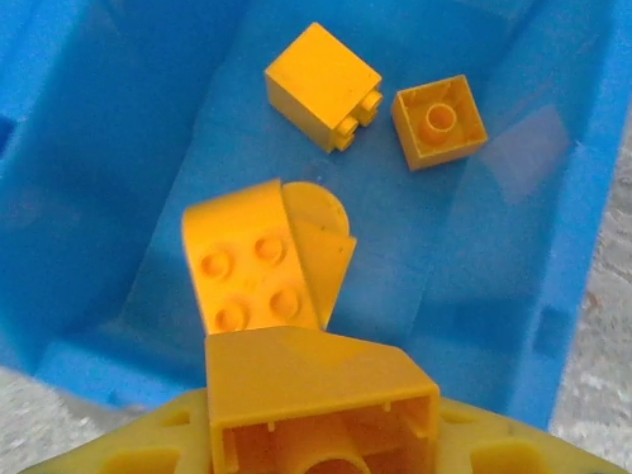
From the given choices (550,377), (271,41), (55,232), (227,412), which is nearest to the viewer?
(227,412)

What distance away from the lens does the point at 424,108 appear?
22.5 cm

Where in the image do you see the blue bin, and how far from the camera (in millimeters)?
[593, 184], 120 millimeters

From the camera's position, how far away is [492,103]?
224 mm

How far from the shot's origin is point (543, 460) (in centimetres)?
6.9

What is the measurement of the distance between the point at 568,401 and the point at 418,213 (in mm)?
107

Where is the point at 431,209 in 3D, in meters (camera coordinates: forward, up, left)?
(0.230, 0.013, -0.053)

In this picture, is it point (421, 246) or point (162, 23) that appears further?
point (421, 246)

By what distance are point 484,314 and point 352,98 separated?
10.6 centimetres

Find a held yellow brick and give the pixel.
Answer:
(319, 420)

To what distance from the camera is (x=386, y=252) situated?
0.226 m

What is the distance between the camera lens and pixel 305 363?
83 mm

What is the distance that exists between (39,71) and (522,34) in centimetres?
19.0

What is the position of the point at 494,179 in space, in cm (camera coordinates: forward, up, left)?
(18.3, 2.1, -6.6)

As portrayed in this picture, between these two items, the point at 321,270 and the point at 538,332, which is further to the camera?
the point at 321,270

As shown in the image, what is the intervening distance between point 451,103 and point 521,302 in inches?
5.03

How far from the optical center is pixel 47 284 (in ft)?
0.506

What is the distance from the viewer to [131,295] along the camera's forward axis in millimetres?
220

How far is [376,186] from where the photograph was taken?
231 millimetres
